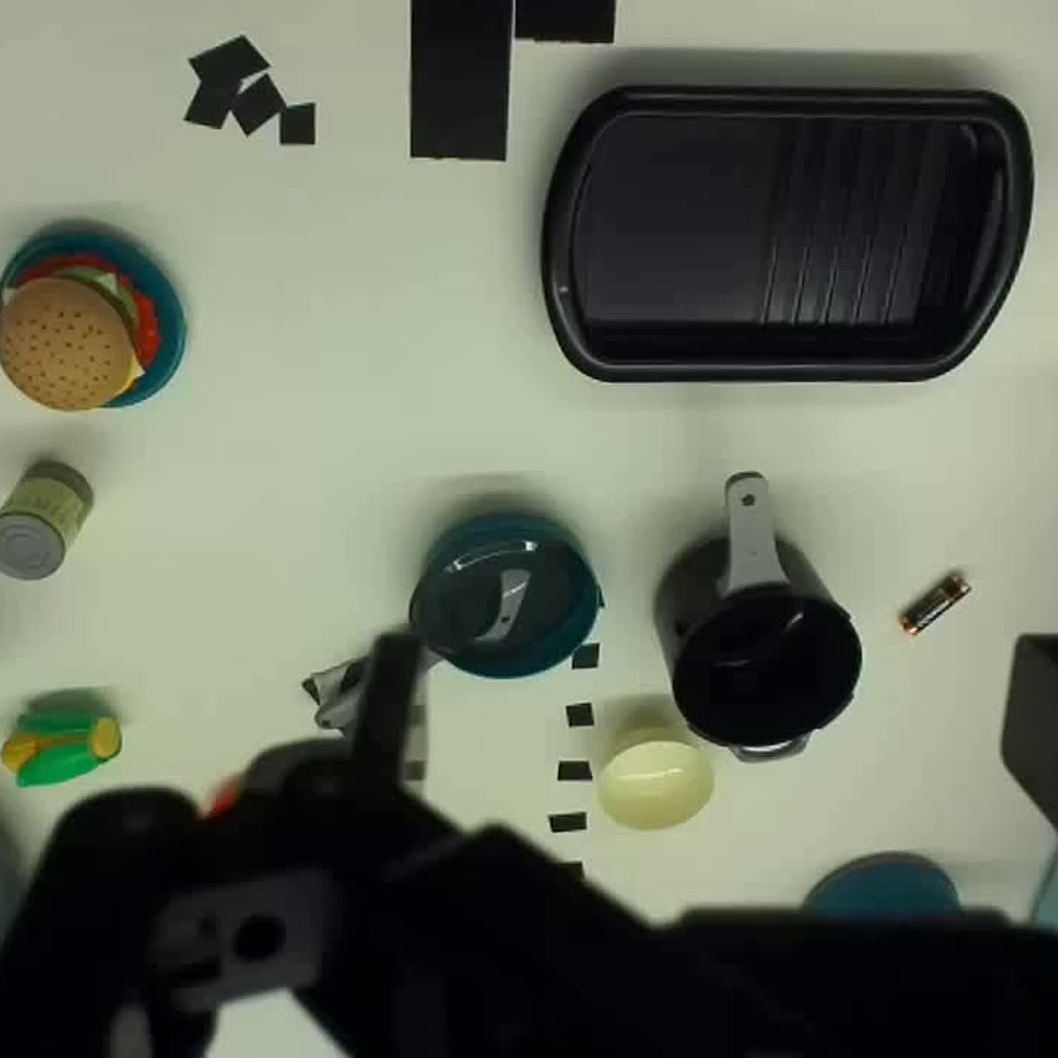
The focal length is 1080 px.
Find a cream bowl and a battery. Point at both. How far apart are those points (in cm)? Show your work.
Cream bowl: at (656, 782), depth ≈ 76.0 cm
Battery: at (935, 603), depth ≈ 70.8 cm
Difference across the image ≈ 21.9 cm
Depth difference = 76.0 - 70.8 = 5.2 cm
Straight-line distance = √(difference across the image² + depth difference²) = √(21.9² + 5.2²) = 22.5 cm
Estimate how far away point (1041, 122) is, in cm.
56.8
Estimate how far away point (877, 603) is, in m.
0.72
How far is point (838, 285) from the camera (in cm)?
60.5
